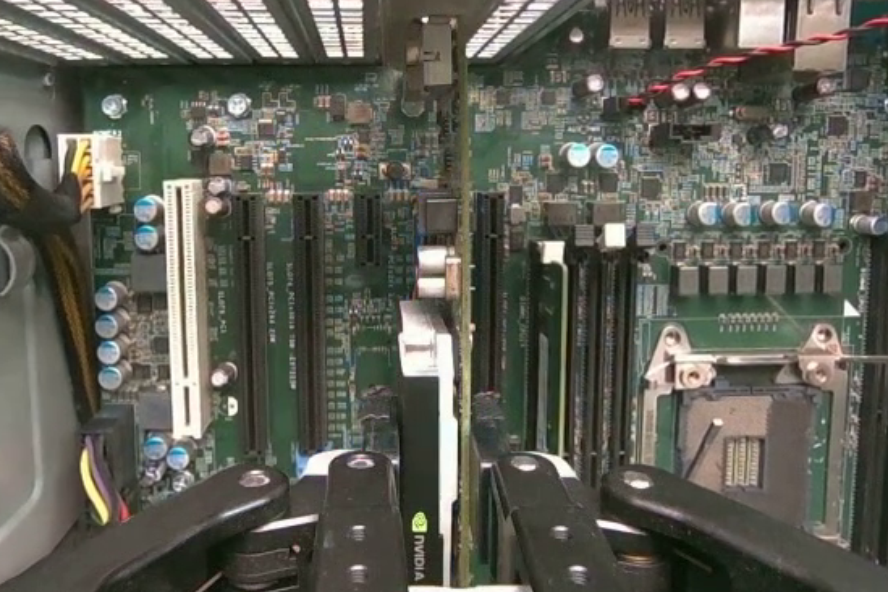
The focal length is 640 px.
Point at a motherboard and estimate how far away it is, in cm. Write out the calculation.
Position in the image: (672, 259)
Edges: (91, 241), (869, 286)
Size in pixels = √((869 − 91)² + (286 − 241)²) = 779 px
Real size ≈ 27.6 cm
Distance = focal length × real size ÷ size in pixels = 640 × 27.6 ÷ 779 = 22.7 cm
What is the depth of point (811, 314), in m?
0.228
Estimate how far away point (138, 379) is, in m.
0.221
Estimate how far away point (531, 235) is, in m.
0.222
